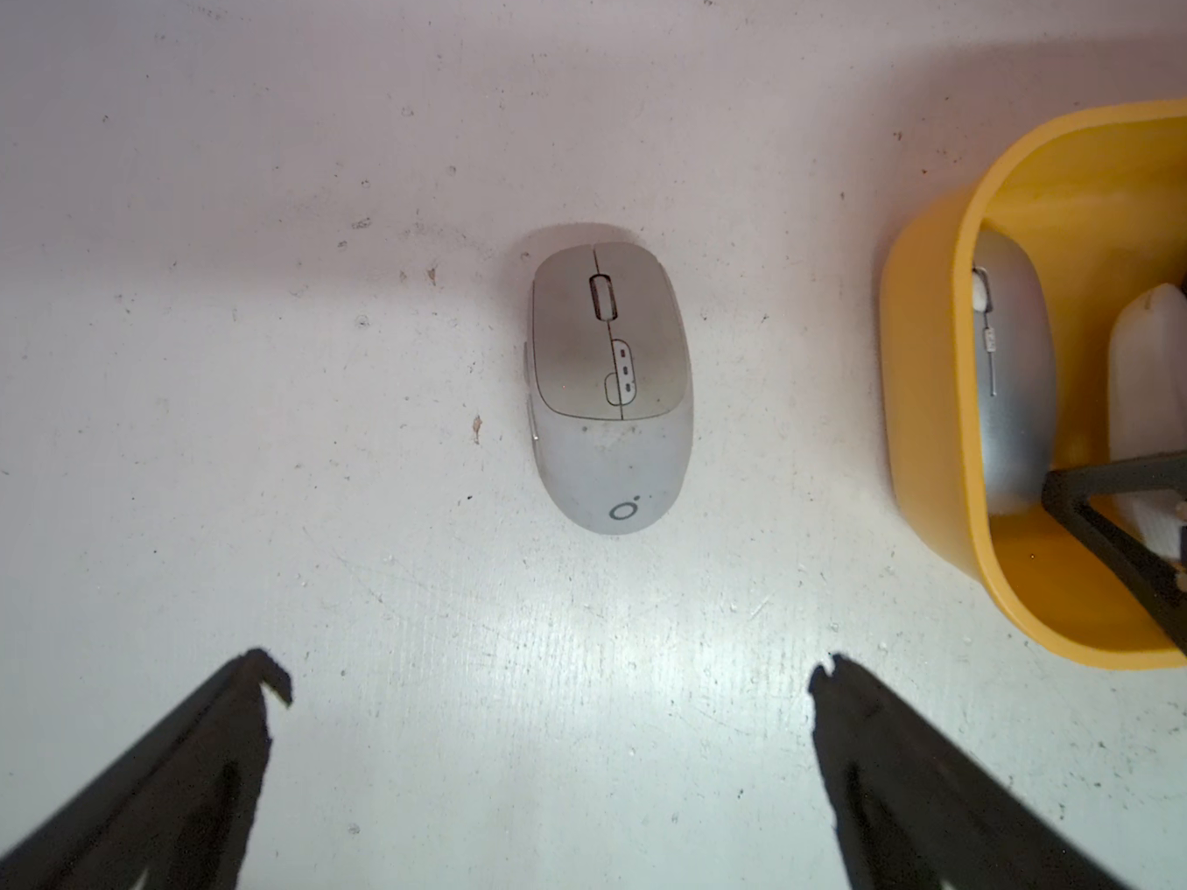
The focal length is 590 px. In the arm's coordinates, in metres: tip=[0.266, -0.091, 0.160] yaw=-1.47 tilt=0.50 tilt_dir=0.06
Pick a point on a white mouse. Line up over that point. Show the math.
White mouse: at (610, 399)
Spot straight below the gripper: (531, 502)
Offset right in the image ≈ 0.028 m
Offset up in the image ≈ 0.042 m
Image right, in the arm's axes = (cos(yaw), sin(yaw)) = (cos(-1.47), sin(-1.47)) = (0.101, -0.995)
Image up, in the arm's axes = (-sin(yaw), cos(yaw)) = (0.995, 0.101)
Move = offset right × image right + offset up × image up = 0.028 × (0.101, -0.995) + 0.042 × (0.995, 0.101) = (0.045, -0.024) m
New position = tip + move = (0.266, -0.091) + (0.045, -0.024) = (0.311, -0.115) m
Length of the move = √(0.045² + (-0.024)²) = 0.051 m
Lined up before moving (within 0.02 m)? 0.051 ≥ 0.02, so no
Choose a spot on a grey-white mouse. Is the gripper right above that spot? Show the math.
Grey-white mouse: at (1007, 297)
Spot straight below the gripper: (531, 502)
Offset right in the image ≈ 0.184 m
Offset up in the image ≈ 0.077 m
Image right, in the arm's axes = (cos(yaw), sin(yaw)) = (cos(-1.47), sin(-1.47)) = (0.101, -0.995)
Image up, in the arm's axes = (-sin(yaw), cos(yaw)) = (0.995, 0.101)
Move = offset right × image right + offset up × image up = 0.184 × (0.101, -0.995) + 0.077 × (0.995, 0.101) = (0.095, -0.175) m
New position = tip + move = (0.266, -0.091) + (0.095, -0.175) = (0.361, -0.266) m
Length of the move = √(0.095² + (-0.175)²) = 0.199 m
Lined up (within 0.02 m)? 0.199 ≥ 0.02, so no
